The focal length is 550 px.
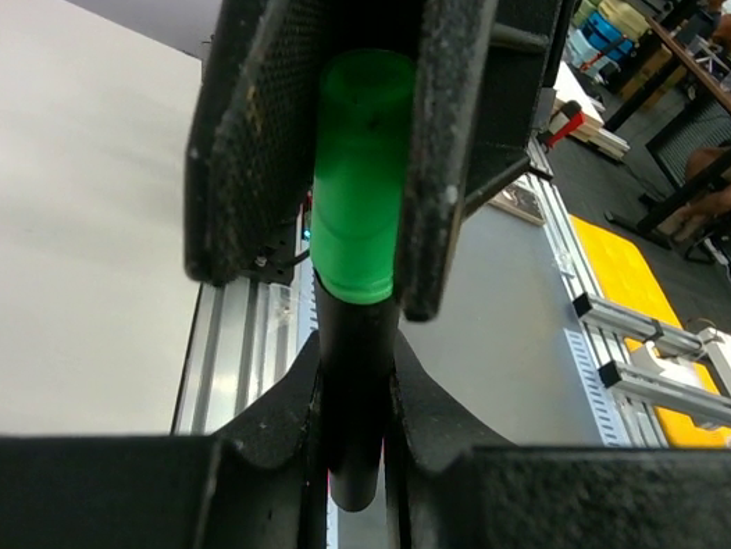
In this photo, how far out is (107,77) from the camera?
585 millimetres

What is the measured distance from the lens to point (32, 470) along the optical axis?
34 mm

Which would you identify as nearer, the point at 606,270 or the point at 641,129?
the point at 606,270

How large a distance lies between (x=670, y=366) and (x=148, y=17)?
0.88 metres

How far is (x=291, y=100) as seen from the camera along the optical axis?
60 millimetres

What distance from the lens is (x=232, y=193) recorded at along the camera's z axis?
0.05m

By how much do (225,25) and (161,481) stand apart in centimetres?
4.1

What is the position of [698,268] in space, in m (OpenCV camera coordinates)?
(2.278, -0.038, 3.710)

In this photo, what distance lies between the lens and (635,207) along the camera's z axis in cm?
383.4

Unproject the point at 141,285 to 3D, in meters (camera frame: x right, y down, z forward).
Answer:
(-0.185, 0.009, 0.448)

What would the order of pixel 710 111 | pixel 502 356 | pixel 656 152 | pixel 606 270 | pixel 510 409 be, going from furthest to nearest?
pixel 656 152
pixel 710 111
pixel 606 270
pixel 502 356
pixel 510 409

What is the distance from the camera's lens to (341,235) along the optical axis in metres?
0.08

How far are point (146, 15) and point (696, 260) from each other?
406.8cm

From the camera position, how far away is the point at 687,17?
12.973 ft

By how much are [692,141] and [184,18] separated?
14.475 ft

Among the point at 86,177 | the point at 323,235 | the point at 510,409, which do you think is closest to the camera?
the point at 323,235

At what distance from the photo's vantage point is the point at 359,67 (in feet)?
0.23

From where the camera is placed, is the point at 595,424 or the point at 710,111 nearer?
the point at 595,424

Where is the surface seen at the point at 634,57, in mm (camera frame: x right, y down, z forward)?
(2043, -1648, 4107)

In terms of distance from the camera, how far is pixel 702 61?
333.0 centimetres

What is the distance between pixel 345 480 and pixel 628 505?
100 mm

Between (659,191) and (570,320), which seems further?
(659,191)

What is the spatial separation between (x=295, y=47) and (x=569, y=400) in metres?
0.65
